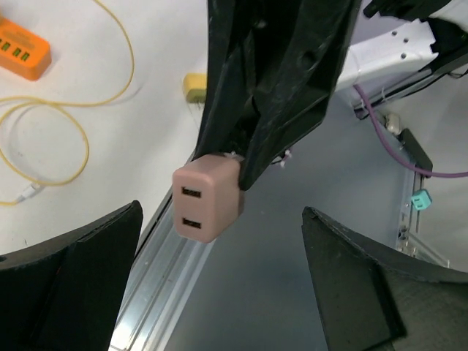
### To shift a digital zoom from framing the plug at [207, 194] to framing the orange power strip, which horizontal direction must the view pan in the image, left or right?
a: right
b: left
b

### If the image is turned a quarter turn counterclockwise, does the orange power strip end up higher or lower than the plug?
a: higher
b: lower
b

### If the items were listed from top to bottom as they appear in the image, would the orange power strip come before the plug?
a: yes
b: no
a

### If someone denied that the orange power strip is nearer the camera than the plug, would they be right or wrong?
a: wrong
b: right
b

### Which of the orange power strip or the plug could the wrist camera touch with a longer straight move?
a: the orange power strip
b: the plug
a

